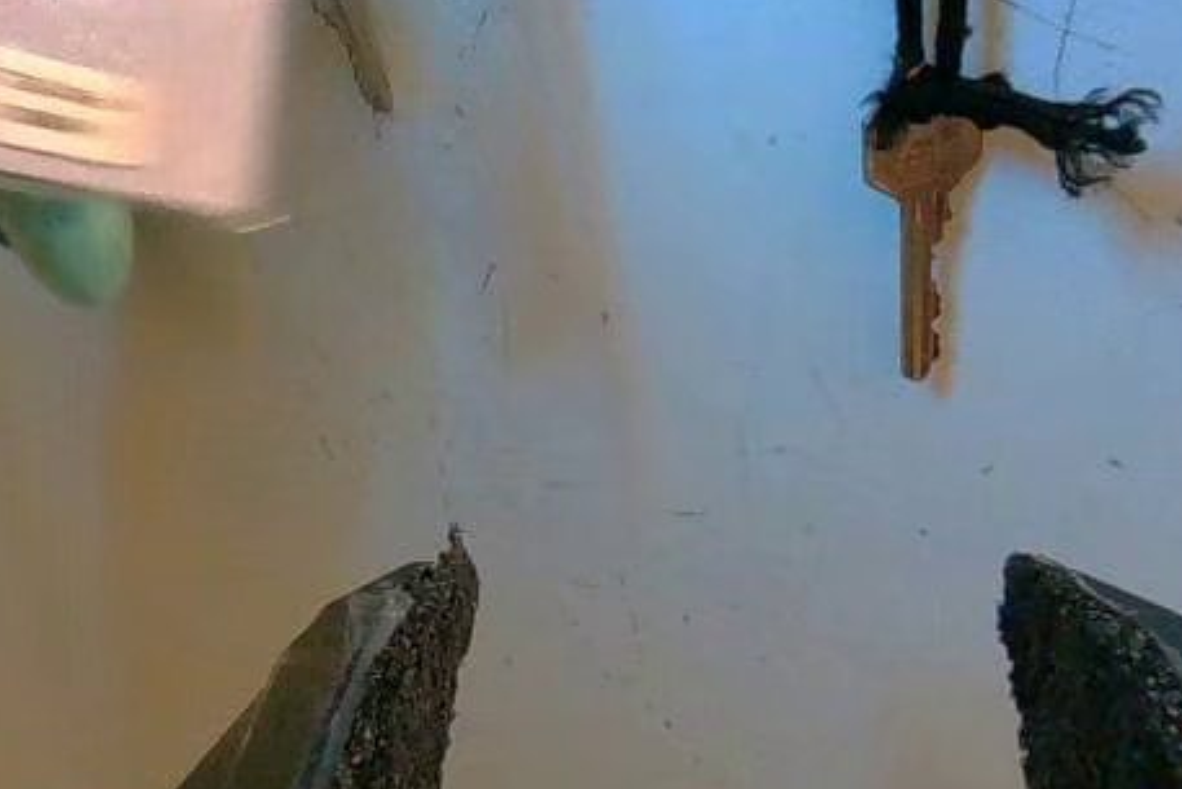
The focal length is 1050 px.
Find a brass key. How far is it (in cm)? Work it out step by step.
Pixel: (932, 156)
Edge pixels: (923, 125), (923, 378)
Size in pixels = 378 - 125 = 253 px
Physical size ≈ 4.3 cm
Depth = focal length * physical size / size in pixels = 1050 * 4.3 / 253 = 17.8 cm
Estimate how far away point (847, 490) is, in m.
0.20
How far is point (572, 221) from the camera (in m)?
0.21
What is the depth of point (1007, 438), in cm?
18.3
